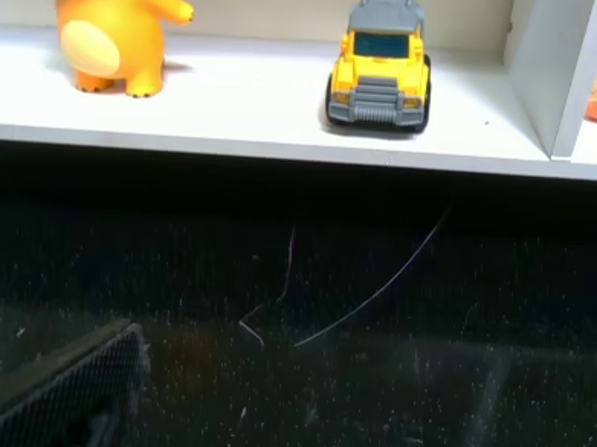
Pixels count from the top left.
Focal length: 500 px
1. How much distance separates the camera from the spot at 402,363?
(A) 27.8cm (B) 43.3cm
(A) 27.8cm
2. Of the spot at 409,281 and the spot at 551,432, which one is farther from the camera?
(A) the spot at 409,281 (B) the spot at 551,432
(A) the spot at 409,281
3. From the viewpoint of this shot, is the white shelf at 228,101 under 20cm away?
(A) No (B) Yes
(A) No
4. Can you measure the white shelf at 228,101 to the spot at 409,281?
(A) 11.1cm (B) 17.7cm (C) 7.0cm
(B) 17.7cm
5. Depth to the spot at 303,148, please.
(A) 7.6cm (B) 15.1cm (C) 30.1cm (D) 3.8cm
(C) 30.1cm
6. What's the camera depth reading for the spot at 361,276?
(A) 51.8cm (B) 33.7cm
(B) 33.7cm
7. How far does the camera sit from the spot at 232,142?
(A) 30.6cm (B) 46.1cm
(A) 30.6cm
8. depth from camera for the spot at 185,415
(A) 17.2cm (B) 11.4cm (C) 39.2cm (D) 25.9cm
(D) 25.9cm
